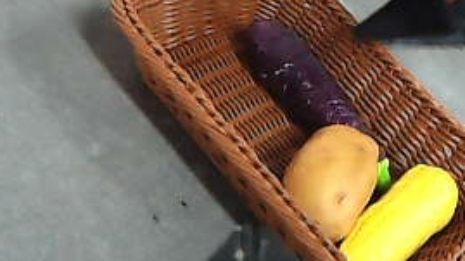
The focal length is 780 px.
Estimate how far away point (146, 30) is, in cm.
51.8
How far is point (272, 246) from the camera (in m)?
0.12
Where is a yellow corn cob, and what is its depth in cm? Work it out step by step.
Location: (417, 206)
Edge pixels: (381, 199), (423, 243)
Size in the image = sqrt((423 - 381)^2 + (243 - 199)^2) = 61 px
Physical size ≈ 3.9 cm
Depth = focal length * physical size / size in the image = 780 * 3.9 / 61 = 49.9 cm
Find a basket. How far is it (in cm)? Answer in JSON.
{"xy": [182, 16], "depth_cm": 58.8}
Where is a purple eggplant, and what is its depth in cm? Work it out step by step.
Location: (282, 61)
Edge pixels: (279, 101), (322, 66)
Size in the image = sqrt((322 - 279)^2 + (101 - 66)^2) = 55 px
Physical size ≈ 4.3 cm
Depth = focal length * physical size / size in the image = 780 * 4.3 / 55 = 61.0 cm
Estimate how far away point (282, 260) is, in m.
0.12
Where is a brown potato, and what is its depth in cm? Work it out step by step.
Location: (332, 171)
Edge pixels: (295, 154), (367, 198)
Size in the image = sqrt((367 - 295)^2 + (198 - 154)^2) = 84 px
Physical size ≈ 5.5 cm
Depth = focal length * physical size / size in the image = 780 * 5.5 / 84 = 51.1 cm
